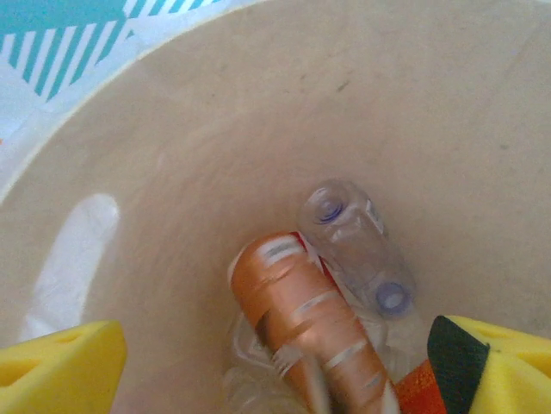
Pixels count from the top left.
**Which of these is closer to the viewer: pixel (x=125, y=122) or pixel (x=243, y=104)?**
pixel (x=125, y=122)

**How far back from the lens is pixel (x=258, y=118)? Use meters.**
0.182m

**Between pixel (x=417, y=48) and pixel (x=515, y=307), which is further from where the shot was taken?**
pixel (x=515, y=307)

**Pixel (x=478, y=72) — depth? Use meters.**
0.157m

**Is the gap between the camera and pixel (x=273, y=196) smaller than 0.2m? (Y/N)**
N

